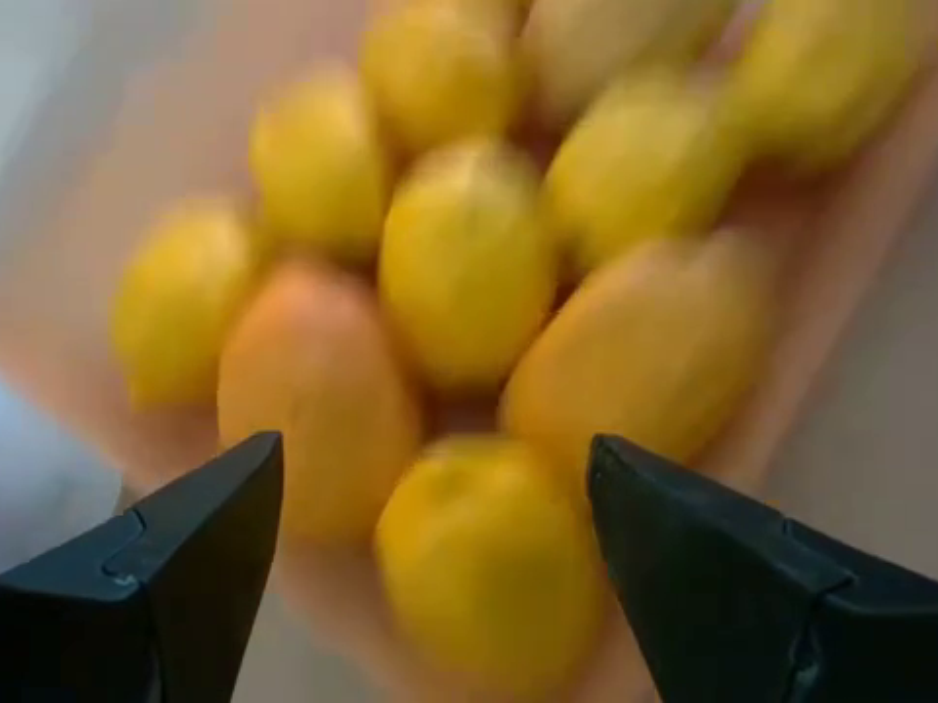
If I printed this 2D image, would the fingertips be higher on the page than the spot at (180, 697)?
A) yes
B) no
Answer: A
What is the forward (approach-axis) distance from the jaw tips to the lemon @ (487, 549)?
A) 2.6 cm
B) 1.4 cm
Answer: B
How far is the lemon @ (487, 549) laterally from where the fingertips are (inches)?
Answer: Right by 0.5 in
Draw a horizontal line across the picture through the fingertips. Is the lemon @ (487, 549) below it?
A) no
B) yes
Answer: B
